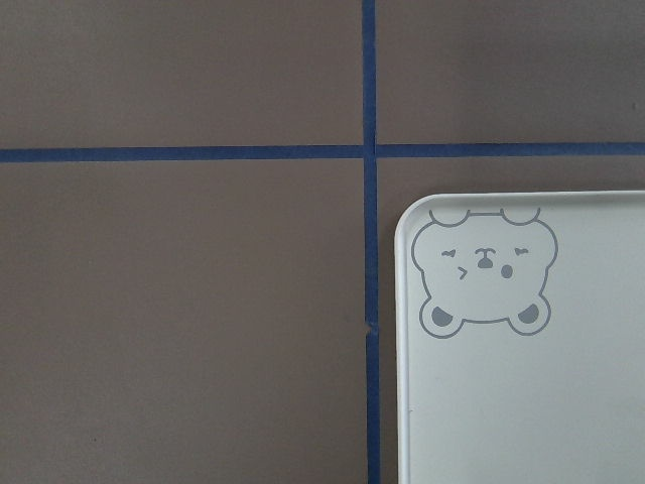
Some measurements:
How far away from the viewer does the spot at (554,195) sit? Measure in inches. ~14.0 in
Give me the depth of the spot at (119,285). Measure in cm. ~35.5 cm
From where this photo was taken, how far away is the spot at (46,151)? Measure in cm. ~35.0 cm
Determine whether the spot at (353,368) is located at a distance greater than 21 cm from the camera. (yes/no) Yes
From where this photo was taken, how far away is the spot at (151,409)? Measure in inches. ~14.1 in
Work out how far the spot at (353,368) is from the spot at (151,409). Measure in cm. ~15.8 cm
